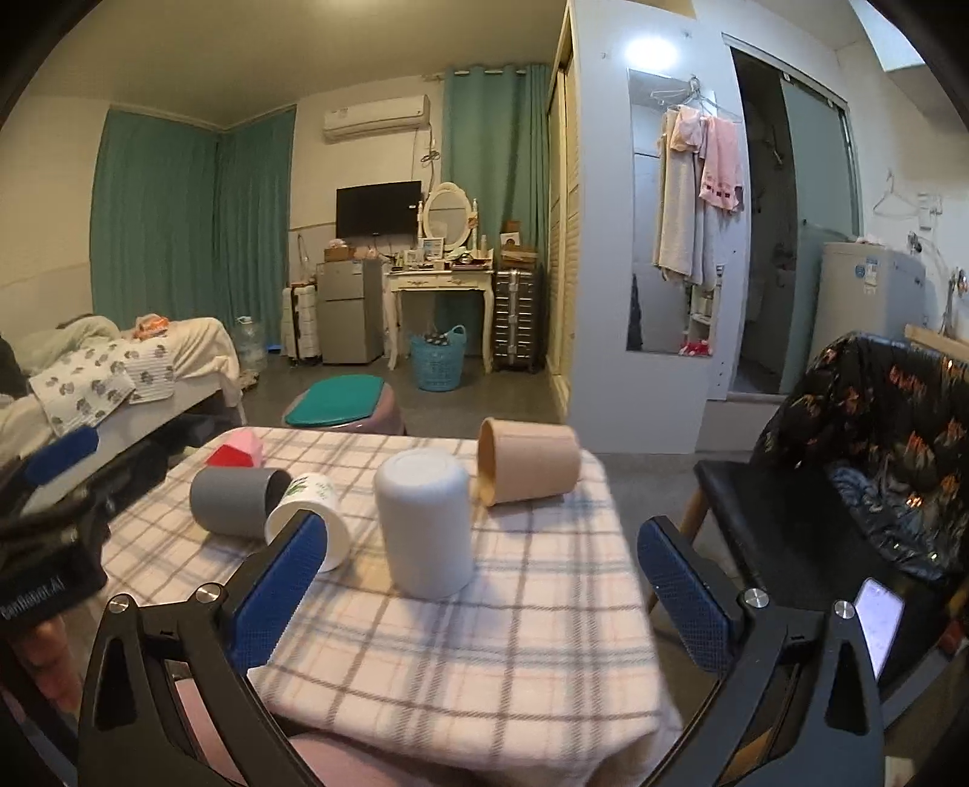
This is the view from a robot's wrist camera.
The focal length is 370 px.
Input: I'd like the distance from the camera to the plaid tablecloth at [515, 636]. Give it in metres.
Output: 0.227 m.
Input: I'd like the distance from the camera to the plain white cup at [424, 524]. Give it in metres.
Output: 0.238 m.
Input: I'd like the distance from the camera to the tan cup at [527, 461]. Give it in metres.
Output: 0.345 m.
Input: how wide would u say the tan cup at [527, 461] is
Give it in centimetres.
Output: 7.6 cm.
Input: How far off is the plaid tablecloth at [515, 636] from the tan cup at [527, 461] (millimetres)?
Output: 163 mm.
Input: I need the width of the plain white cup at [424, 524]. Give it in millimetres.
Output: 64 mm.
